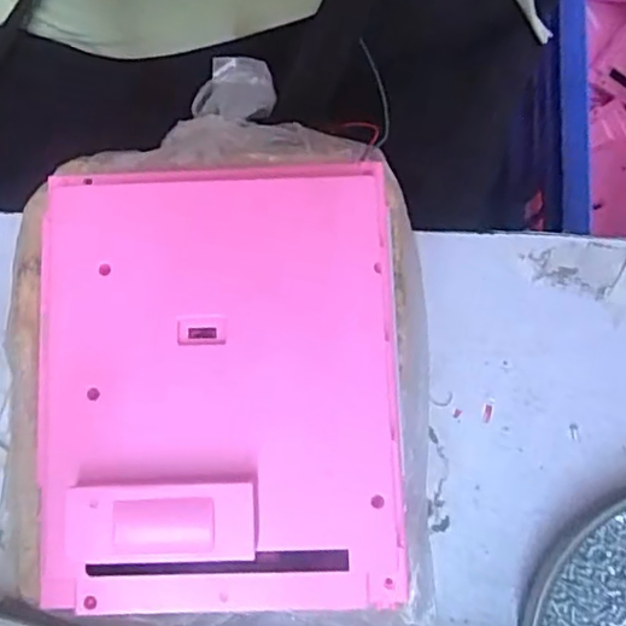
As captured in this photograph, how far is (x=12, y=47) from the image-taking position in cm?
35.4

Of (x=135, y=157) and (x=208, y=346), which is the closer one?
(x=208, y=346)

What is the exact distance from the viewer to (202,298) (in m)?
0.246

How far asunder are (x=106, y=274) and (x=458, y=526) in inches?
6.93

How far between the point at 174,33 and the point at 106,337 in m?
0.188

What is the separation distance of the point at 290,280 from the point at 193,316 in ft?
0.120

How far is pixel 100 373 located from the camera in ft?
0.780

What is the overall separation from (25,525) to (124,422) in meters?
0.060

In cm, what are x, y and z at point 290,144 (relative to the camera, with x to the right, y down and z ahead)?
(-1.0, -6.8, 28.3)

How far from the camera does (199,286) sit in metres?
0.246

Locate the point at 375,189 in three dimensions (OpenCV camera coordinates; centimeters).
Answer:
(2.3, -4.6, 26.7)

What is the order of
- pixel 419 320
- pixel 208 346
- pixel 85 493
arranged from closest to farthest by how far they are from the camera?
1. pixel 85 493
2. pixel 208 346
3. pixel 419 320

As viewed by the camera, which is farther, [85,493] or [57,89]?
[57,89]

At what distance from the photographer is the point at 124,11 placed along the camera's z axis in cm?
34.8

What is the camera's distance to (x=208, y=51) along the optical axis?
1.166 feet

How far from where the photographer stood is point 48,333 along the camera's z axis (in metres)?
0.239

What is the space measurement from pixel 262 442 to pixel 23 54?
0.252 metres

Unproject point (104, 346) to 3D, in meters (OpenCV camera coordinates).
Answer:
(-0.074, 0.012, 0.240)

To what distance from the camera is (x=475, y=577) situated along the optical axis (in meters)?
0.293

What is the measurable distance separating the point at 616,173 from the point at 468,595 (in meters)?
0.564

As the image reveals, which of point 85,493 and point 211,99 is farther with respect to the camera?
point 211,99

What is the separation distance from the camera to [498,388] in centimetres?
30.7

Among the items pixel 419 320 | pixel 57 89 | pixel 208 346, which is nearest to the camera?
pixel 208 346
